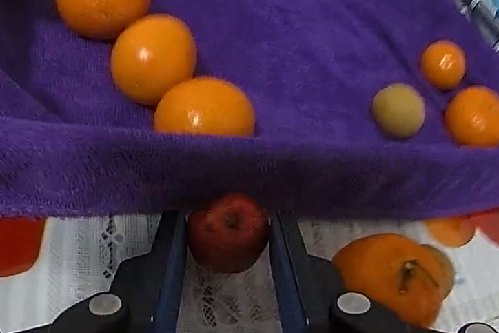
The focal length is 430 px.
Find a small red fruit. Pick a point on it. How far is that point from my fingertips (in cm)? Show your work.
Where the fingertips would meet: at (225, 226), depth ≈ 13.1 cm
Small red fruit: at (229, 232), depth ≈ 11.6 cm
Forward = object depth - fingertip depth = 11.6 - 13.1 = -1.5 cm
Right of the fingertips ≈ 0.1 cm
Down from the fingertips ≈ -0.2 cm
Straight-line distance = √(forward² + right² + down²) = √((-1.5)² + 0.1² + (-0.2)²) = 1.5 cm
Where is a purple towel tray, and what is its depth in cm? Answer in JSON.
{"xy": [110, 169], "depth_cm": 11.2}
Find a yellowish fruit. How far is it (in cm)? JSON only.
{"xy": [400, 110], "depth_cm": 19.4}
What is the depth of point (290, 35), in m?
0.234
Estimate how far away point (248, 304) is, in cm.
12.9
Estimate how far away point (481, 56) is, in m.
0.274
